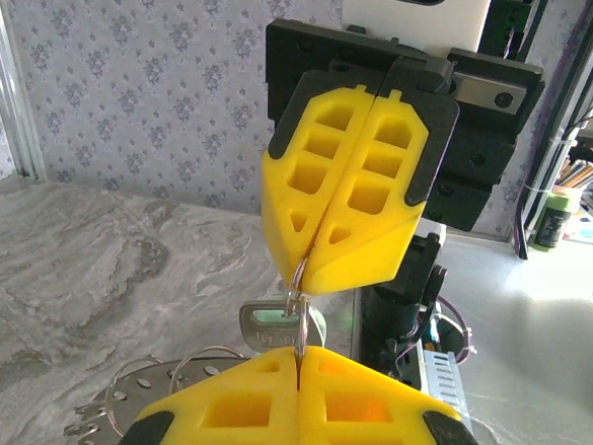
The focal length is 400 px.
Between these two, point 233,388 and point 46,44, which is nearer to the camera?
point 233,388

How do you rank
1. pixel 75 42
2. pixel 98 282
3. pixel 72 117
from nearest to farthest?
1. pixel 98 282
2. pixel 75 42
3. pixel 72 117

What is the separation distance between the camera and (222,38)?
2.277ft

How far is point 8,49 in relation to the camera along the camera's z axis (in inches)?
29.59

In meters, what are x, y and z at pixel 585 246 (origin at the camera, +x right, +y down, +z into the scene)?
(0.561, 0.047, 0.772)

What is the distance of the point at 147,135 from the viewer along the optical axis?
0.805 metres

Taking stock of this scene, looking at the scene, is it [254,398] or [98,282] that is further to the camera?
[98,282]

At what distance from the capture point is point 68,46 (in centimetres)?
74.2

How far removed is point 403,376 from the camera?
45.3 centimetres

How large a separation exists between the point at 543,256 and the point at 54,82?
997 millimetres

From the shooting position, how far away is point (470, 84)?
5.70 inches

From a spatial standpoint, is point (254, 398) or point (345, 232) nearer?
point (254, 398)

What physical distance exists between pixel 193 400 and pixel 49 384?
1.432 feet

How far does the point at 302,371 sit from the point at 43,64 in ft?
3.008

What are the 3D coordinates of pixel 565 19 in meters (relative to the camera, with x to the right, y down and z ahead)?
(0.405, -0.306, 0.599)

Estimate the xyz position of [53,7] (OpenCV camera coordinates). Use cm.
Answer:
(-44.4, -39.3, 71.2)

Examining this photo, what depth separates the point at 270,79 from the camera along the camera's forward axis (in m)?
0.163

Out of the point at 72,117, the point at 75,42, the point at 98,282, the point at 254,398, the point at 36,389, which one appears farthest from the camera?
the point at 72,117

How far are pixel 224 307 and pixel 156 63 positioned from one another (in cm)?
48.6

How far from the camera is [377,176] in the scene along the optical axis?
11.6cm

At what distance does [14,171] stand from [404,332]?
0.865 m

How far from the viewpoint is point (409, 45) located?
0.501 ft

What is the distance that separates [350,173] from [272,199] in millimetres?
24
